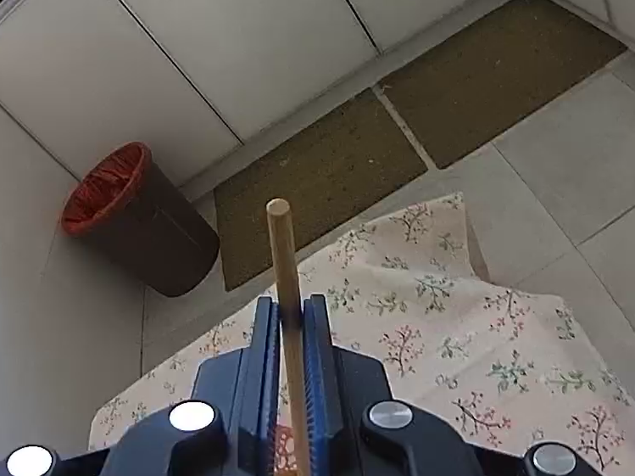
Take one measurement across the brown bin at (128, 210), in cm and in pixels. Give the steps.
True size: about 21.2 cm
Edge pixels: (108, 256), (182, 196)
Size in pixels = sqrt((182 - 108)^2 + (256 - 196)^2) = 95 px
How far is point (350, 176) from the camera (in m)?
1.14
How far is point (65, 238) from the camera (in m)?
1.12
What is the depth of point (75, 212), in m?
1.14
